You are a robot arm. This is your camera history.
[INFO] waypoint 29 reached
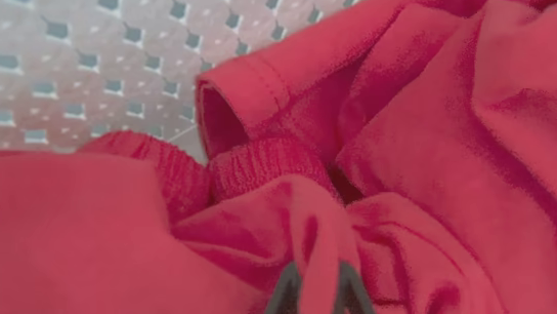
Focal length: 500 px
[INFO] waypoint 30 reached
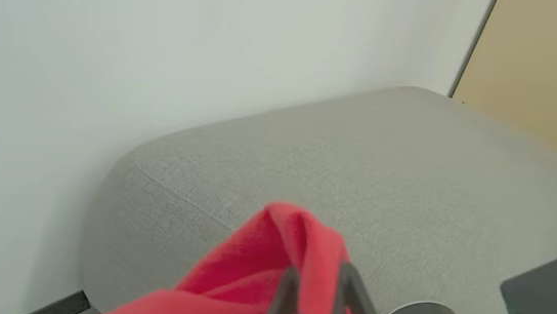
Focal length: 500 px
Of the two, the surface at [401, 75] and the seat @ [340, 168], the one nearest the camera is the seat @ [340, 168].
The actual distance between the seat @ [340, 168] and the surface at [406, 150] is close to 0.18 m.
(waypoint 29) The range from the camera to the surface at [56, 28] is 0.12 m.
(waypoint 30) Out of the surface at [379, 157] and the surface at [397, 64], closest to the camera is the surface at [379, 157].
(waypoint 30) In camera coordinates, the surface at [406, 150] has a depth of 0.81 m.
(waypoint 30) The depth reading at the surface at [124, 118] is 0.69 m.
